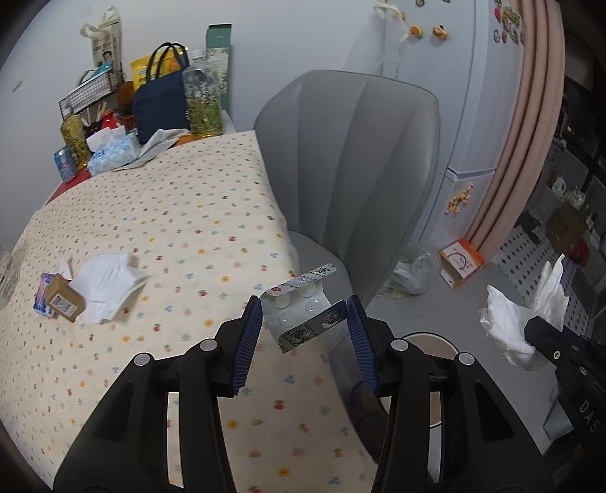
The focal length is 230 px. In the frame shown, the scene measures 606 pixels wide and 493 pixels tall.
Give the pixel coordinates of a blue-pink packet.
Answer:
[41,296]

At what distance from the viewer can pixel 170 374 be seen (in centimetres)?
6.3

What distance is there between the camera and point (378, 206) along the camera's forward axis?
44.3 centimetres

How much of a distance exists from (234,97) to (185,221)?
775mm

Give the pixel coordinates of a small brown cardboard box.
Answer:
[64,299]

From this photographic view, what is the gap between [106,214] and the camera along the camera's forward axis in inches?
11.33

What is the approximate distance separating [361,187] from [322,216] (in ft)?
0.535

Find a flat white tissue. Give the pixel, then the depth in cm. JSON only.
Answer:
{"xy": [108, 281], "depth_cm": 18.1}

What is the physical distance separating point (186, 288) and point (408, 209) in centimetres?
34.5

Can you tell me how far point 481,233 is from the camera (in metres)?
1.042

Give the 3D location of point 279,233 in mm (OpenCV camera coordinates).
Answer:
(-27, -10, 263)

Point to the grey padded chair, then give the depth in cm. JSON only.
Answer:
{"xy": [352, 159], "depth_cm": 49.4}

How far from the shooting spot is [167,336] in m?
0.164

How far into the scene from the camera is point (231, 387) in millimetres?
61

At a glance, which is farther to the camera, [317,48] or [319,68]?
[319,68]

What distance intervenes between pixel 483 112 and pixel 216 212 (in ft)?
2.979

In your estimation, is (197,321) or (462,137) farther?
(462,137)

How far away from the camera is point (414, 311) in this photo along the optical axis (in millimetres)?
957

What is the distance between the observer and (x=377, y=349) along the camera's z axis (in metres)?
0.075

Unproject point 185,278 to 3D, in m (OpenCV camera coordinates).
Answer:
(-0.116, 0.036, 0.208)

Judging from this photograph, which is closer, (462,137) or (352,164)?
(352,164)

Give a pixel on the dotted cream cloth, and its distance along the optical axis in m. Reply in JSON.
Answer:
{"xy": [171, 235], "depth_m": 0.251}
